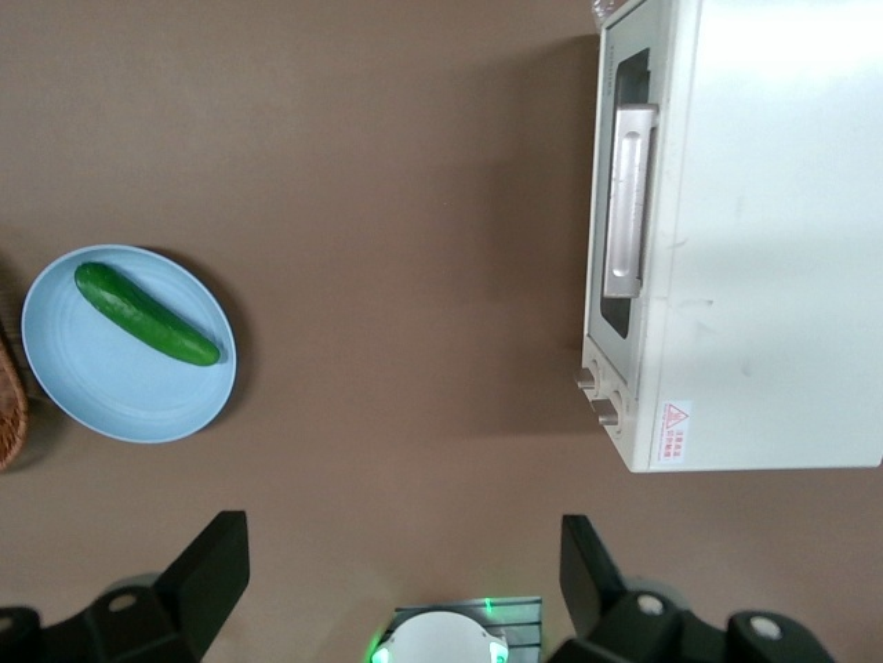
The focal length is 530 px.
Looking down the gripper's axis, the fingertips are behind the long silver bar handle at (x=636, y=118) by 0.224 m.
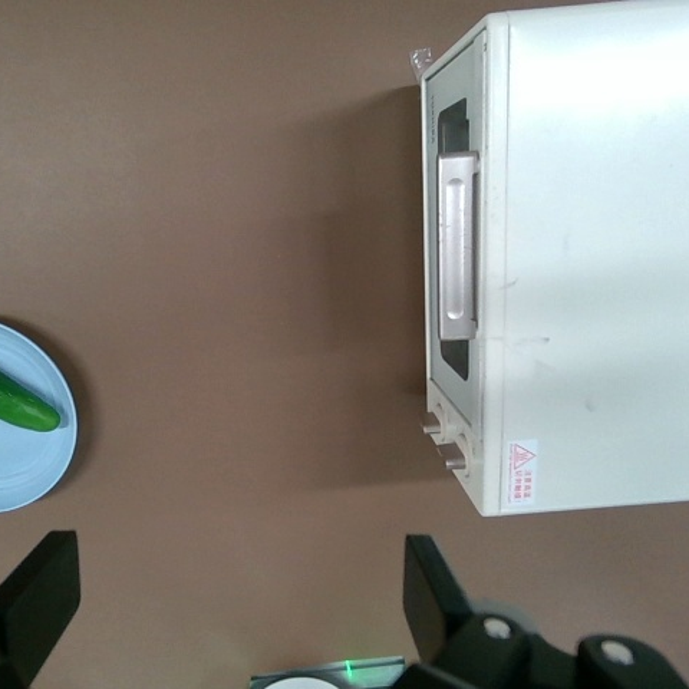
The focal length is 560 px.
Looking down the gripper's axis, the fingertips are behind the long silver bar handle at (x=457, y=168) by 0.247 m.
